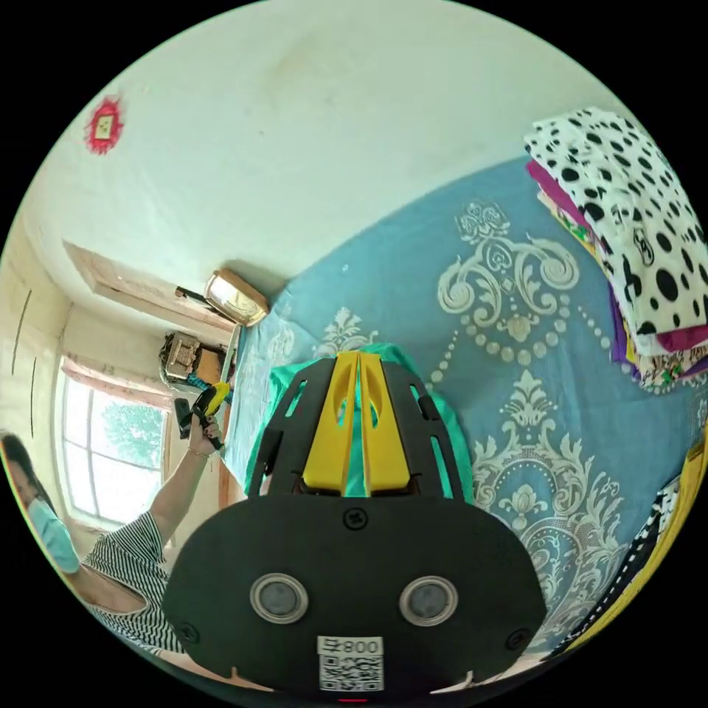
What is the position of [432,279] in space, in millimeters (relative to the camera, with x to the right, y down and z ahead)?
(179, -189, 451)

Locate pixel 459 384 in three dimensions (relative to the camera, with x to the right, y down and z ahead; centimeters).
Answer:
(18.9, 4.7, 35.1)

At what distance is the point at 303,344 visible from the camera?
0.81 metres

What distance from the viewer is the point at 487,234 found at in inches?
14.41

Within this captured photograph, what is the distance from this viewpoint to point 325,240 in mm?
820

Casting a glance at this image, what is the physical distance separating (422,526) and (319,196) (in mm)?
866

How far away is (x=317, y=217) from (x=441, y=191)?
479mm

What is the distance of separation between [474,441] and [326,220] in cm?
87.3

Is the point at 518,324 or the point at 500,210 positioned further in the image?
the point at 500,210

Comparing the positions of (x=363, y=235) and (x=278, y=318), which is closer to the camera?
(x=363, y=235)

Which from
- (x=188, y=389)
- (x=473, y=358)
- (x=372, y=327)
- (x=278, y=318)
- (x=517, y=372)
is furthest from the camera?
(x=188, y=389)

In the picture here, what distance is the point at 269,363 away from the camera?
3.440ft

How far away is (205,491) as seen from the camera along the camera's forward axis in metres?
3.07

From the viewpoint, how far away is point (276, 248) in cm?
89.4

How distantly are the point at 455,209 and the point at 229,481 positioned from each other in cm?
520.7

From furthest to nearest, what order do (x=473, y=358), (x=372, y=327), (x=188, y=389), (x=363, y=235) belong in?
(x=188, y=389) → (x=363, y=235) → (x=372, y=327) → (x=473, y=358)

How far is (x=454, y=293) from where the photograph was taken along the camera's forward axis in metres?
0.40

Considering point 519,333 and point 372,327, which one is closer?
point 519,333

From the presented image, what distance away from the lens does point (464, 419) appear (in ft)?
1.07

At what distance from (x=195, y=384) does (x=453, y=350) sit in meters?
3.69

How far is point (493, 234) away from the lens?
0.35 m

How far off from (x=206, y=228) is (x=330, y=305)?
790 mm

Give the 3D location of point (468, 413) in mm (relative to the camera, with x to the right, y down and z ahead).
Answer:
(196, 95, 324)
